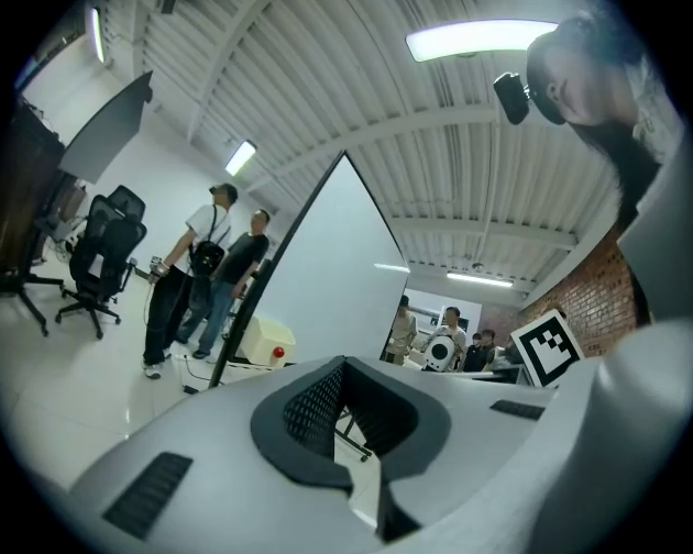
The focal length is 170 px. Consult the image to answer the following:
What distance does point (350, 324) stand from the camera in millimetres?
884

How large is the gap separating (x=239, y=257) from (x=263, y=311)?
1417 millimetres

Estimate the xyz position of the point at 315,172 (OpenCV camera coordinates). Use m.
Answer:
(-0.545, -1.812, 2.551)

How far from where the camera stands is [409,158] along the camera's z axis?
5.572 feet

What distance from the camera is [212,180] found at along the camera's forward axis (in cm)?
263.3

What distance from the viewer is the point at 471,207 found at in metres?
1.93

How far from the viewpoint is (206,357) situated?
4.869 feet

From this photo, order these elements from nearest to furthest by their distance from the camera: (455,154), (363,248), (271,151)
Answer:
(363,248) < (455,154) < (271,151)

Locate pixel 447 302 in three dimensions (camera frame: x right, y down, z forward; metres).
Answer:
(2.715, 0.707, 4.052)

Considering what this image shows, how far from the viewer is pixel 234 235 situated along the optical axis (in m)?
3.75

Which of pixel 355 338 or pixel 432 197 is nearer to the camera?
pixel 355 338

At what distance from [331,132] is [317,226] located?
202.6 centimetres

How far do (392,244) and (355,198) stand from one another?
0.51 meters

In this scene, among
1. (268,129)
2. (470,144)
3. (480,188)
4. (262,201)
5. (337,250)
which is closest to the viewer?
(337,250)

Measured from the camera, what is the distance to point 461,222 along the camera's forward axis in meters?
2.21

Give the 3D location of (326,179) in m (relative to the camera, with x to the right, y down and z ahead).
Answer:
(-0.079, -0.376, 0.582)

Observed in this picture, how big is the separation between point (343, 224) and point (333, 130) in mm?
1904

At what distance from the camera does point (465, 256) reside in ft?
9.84

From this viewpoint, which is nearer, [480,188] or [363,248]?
[363,248]

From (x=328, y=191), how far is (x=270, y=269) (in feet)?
1.23

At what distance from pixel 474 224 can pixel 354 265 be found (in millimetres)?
2389

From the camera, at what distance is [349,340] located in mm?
901

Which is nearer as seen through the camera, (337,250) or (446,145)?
(337,250)
